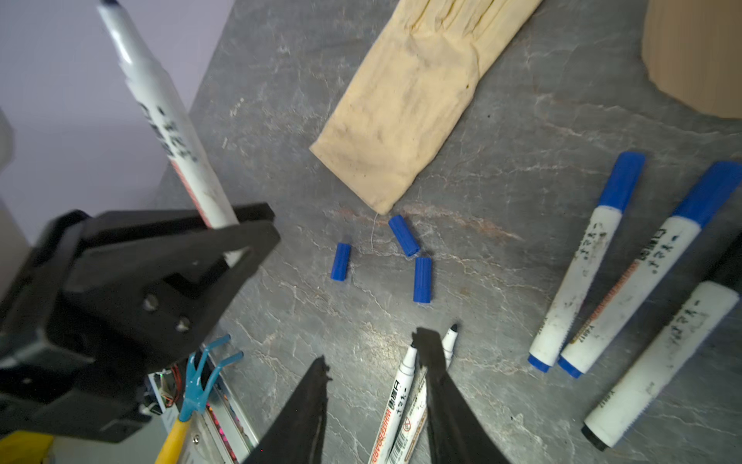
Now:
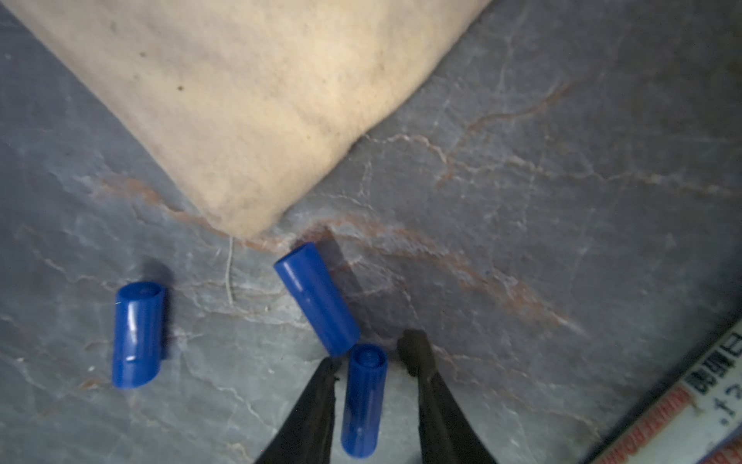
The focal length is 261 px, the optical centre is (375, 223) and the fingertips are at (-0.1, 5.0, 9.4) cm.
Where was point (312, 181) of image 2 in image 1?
[401, 192]
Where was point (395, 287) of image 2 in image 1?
[433, 231]
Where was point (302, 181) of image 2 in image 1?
[397, 192]
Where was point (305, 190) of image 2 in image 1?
[399, 196]
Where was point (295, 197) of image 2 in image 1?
[395, 198]
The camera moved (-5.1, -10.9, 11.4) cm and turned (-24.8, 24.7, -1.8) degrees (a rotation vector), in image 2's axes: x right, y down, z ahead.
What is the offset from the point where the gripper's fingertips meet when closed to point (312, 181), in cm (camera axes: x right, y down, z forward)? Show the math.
In image 1: (401, 192)
Lens distortion: small
Without the rotation = (401, 192) rotated by (24.8, -24.7, 1.8) degrees = (281, 54)
Disparity in y = 54 - 181 = -127 px
Pixels from centre = 54 - 223 = -169 px
Depth = (focal length * move down - pixels from centre * move ahead) / disparity = (261 * (-10.9) - (-169) * 11.4) / (-127) = (-2844.9 - (-1926.6)) / (-127) = -918.3 / (-127) = 7.2 cm
Right of the camera = (x - centre x) * depth / focal length = (312 - 375) * 7.2 / 261 = -1.7 cm
Down from the camera = (y - centre y) * depth / focal length = (181 - 223) * 7.2 / 261 = -1.2 cm
Offset = (right, down, depth) - fingertips = (-1.7, -1.2, 7.2) - (-0.1, 5.0, 9.4) = (-1.6, -6.2, -2.2) cm
Is that point where the fingertips would close? no
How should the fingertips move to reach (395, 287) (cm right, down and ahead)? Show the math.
In image 1: (433, 231)
Lens distortion: small
Without the rotation = (433, 231) rotated by (24.8, -24.7, 1.8) degrees = (319, 110)
Disparity in y = 110 - 287 = -177 px
Pixels from centre = 110 - 223 = -113 px
Depth = (focal length * move down - pixels from centre * move ahead) / disparity = (261 * (-10.9) - (-113) * 11.4) / (-177) = (-2844.9 - (-1288.2)) / (-177) = -1556.7 / (-177) = 8.8 cm
Right of the camera ≈ 0.7 cm
Down from the camera ≈ 2.0 cm
Offset = (right, down, depth) - fingertips = (0.7, 2.0, 8.8) - (-0.1, 5.0, 9.4) = (0.8, -3.0, -0.6) cm
Is that point where the fingertips would close? no
